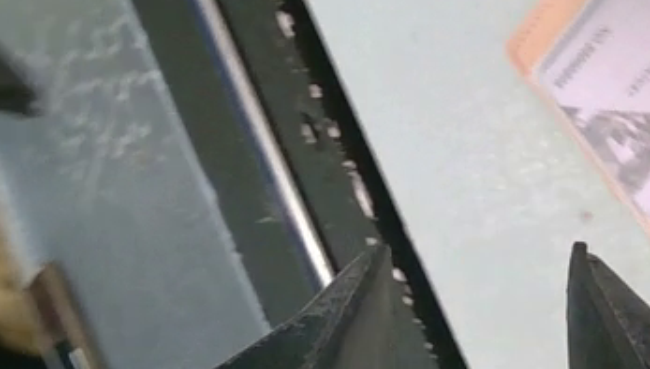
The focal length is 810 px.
Prompt: Along the viewing direction, how far away is pixel (235, 223)?
(1) 632 millimeters
(2) 1446 millimeters
(3) 418 millimeters
(4) 956 millimeters
Response: 3

Prompt: Along the viewing direction, how far away is pixel (27, 15)?
(1) 2323 millimeters
(2) 577 millimeters
(3) 1158 millimeters
(4) 4659 millimeters
Response: 2

Prompt: Along the viewing direction, how far away is pixel (478, 115)?
(1) 263 millimeters
(2) 168 millimeters
Response: 1

Prompt: Along the viewing direction, how far away is pixel (319, 154)?
(1) 748 millimeters
(2) 345 millimeters
Response: 2

